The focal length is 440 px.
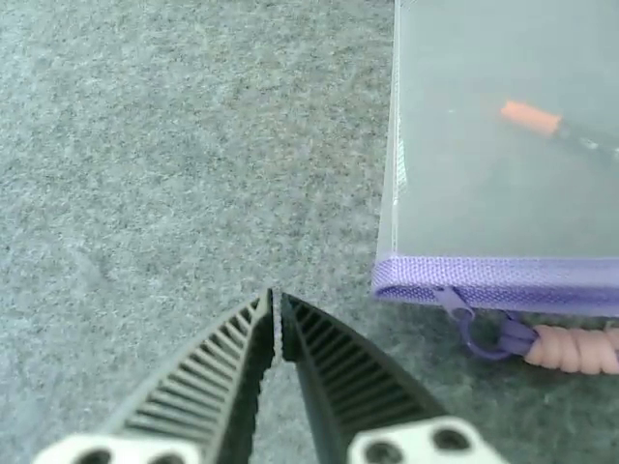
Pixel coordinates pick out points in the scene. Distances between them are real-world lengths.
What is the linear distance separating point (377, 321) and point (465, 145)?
9.1cm

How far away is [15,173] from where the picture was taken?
0.24 meters

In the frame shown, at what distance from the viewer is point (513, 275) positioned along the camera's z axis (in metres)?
0.15

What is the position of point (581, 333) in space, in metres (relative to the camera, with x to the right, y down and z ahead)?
(0.101, 0.037, 0.162)

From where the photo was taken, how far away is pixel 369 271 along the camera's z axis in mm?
189

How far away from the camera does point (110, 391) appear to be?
18.9cm

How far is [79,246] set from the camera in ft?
0.71

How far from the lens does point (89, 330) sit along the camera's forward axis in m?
0.20

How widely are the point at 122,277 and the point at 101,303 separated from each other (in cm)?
1.5

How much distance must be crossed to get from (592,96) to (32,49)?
1.042 ft

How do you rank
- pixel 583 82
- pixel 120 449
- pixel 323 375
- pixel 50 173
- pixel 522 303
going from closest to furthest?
pixel 120 449 → pixel 323 375 → pixel 522 303 → pixel 583 82 → pixel 50 173

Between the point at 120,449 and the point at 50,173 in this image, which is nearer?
the point at 120,449

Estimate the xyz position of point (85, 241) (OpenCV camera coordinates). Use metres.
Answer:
(-0.111, 0.004, 0.218)

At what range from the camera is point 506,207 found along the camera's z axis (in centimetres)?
18.9

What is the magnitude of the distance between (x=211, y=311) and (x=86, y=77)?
16.6cm

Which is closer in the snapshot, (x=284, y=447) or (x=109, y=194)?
(x=284, y=447)

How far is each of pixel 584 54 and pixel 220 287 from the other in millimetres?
205

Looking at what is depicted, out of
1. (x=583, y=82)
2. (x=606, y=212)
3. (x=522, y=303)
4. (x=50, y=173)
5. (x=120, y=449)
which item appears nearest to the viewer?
(x=120, y=449)

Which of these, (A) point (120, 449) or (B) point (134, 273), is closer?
(A) point (120, 449)

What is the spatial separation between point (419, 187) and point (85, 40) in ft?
0.73

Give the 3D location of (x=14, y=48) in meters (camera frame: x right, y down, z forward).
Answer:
(-0.188, -0.118, 0.279)

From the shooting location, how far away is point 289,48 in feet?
0.79

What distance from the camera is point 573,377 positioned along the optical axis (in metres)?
0.16
